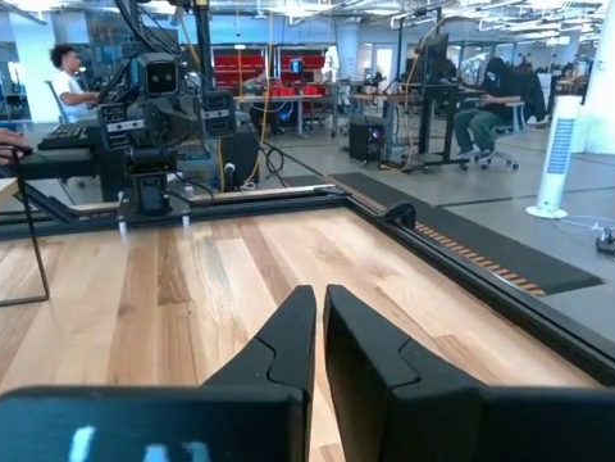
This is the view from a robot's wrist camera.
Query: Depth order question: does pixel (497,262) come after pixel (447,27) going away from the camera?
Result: No
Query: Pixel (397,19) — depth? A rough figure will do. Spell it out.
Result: Four hundred ninety-four centimetres
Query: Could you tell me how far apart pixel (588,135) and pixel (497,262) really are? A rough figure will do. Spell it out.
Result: Three hundred thirty-eight centimetres
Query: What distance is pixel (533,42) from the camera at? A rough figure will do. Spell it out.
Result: Five hundred thirteen centimetres
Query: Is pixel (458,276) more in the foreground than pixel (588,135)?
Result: Yes
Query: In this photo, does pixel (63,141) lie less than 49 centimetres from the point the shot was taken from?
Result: No
